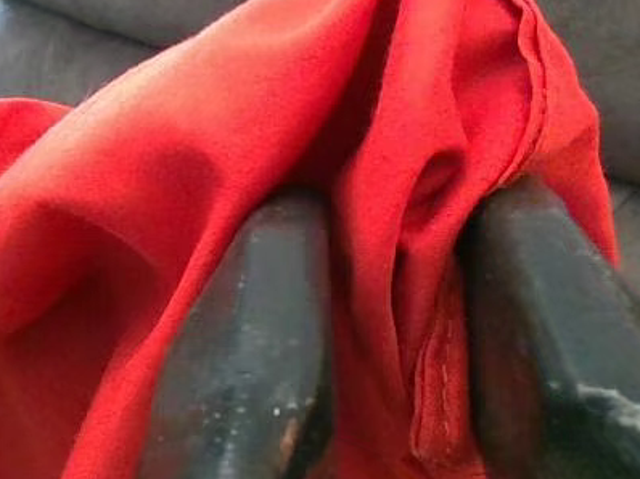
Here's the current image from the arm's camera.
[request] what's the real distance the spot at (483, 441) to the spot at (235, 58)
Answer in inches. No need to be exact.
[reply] 2
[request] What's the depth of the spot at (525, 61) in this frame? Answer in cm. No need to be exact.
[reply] 8
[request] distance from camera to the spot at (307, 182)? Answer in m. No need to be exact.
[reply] 0.08
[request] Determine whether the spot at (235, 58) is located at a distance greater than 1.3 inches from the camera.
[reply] yes
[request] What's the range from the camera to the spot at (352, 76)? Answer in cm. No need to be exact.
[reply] 8
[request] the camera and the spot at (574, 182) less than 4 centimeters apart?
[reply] no
